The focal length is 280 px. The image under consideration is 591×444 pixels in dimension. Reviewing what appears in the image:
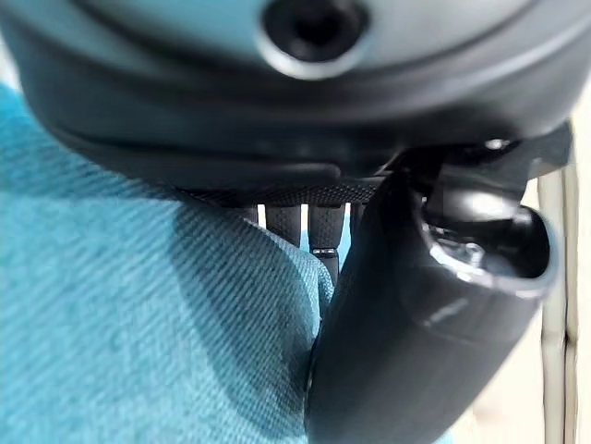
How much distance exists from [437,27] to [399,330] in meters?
0.072

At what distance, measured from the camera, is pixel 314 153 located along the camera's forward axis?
0.072 metres

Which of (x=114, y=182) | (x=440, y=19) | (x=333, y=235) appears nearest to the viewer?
(x=440, y=19)

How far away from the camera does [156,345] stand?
7.0 centimetres

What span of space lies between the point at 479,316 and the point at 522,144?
47mm

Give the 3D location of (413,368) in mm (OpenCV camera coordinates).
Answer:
(31, 41, 83)

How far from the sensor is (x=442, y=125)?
0.211 feet

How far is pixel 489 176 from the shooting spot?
7.9 cm

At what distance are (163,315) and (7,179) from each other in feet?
0.149

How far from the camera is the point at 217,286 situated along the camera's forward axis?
0.284 ft

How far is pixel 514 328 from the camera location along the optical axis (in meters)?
0.075

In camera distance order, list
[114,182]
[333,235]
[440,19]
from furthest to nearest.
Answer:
[333,235]
[114,182]
[440,19]

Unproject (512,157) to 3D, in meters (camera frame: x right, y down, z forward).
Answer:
(0.056, -0.020, 0.077)

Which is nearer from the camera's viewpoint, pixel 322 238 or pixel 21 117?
pixel 21 117

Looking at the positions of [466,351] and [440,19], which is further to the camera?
[466,351]

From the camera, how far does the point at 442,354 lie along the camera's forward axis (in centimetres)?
7.9

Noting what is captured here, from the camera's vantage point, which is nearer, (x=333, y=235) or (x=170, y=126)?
(x=170, y=126)

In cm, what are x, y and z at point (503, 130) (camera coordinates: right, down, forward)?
(4.7, -2.4, 6.7)

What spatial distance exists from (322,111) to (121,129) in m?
0.045

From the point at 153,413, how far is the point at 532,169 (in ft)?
0.379

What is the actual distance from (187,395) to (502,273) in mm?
94

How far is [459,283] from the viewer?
0.072 m

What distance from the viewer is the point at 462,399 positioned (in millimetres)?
87
